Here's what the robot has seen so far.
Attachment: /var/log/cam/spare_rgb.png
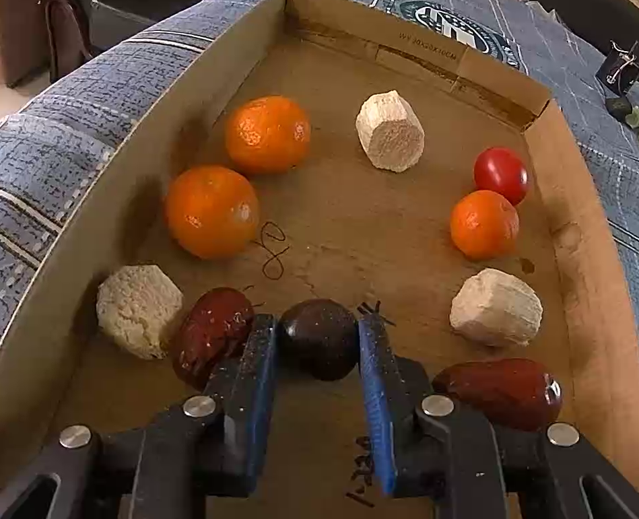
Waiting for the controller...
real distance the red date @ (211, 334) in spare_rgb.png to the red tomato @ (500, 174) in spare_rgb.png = 15.5 cm.
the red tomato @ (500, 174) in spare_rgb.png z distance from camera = 18.9 cm.
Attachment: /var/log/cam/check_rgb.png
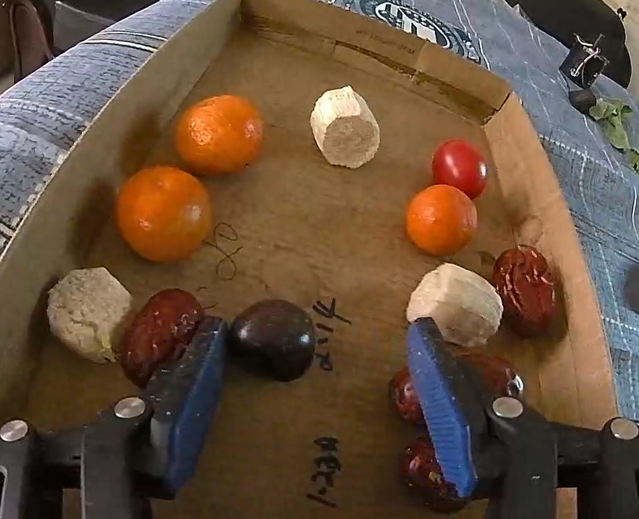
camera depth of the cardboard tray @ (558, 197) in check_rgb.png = 19.2 cm.
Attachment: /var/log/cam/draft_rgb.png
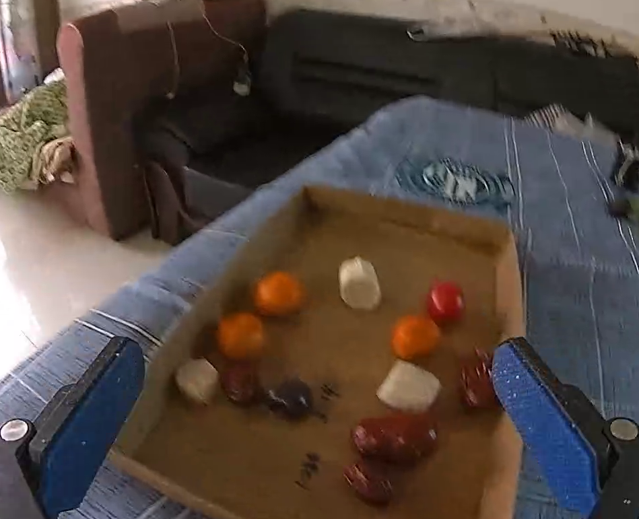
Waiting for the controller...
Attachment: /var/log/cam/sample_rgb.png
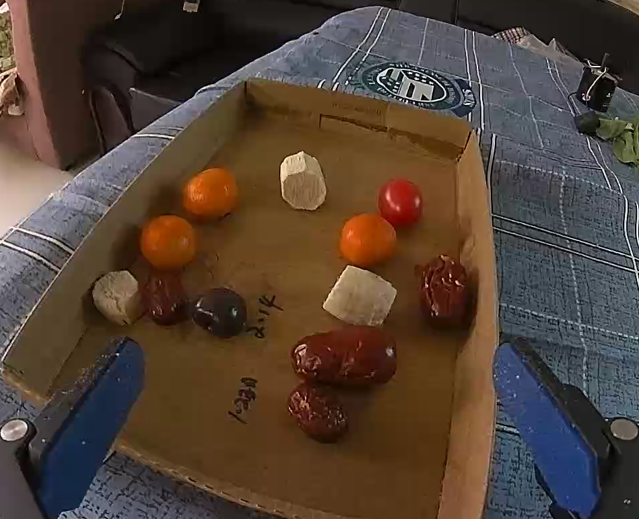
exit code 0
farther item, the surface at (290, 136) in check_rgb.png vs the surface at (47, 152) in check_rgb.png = The surface at (290, 136) in check_rgb.png.
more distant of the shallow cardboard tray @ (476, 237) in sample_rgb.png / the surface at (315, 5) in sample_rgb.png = The surface at (315, 5) in sample_rgb.png.
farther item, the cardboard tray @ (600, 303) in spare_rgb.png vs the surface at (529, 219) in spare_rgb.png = The surface at (529, 219) in spare_rgb.png.
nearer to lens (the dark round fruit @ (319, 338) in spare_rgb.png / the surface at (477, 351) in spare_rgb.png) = The dark round fruit @ (319, 338) in spare_rgb.png.
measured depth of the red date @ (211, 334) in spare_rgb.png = 11.4 cm.
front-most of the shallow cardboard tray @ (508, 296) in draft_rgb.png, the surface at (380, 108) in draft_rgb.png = The shallow cardboard tray @ (508, 296) in draft_rgb.png.
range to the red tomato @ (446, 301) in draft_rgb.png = 28.9 cm.
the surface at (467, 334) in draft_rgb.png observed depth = 29.2 cm.
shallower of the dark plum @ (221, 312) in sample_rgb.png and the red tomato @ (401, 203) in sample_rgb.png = The dark plum.
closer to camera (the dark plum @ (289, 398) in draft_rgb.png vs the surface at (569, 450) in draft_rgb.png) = The surface at (569, 450) in draft_rgb.png.
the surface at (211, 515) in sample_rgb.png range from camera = 13.8 cm.
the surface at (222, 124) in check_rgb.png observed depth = 14.7 cm.
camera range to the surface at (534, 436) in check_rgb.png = 6.7 cm.
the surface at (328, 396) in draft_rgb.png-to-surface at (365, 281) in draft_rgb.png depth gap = 4.9 cm.
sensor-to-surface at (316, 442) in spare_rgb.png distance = 11.8 cm.
